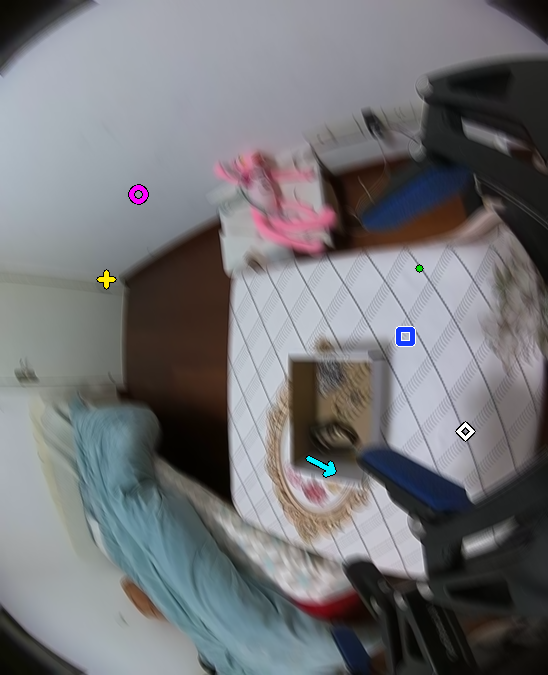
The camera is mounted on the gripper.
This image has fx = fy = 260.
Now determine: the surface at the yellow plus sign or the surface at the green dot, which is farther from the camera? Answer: The surface at the yellow plus sign.
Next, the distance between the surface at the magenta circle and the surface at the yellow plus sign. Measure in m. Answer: Approximately 1.428 m.
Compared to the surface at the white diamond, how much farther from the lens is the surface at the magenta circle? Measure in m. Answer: Just about 0.531 m.
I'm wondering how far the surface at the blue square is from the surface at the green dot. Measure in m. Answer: ~0.103 m
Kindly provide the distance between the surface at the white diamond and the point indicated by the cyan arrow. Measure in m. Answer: That's roughly 0.203 m.
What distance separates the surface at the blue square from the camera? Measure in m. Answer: 0.349 m from the camera.
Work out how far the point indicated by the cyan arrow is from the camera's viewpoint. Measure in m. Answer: It's about 0.348 m away.
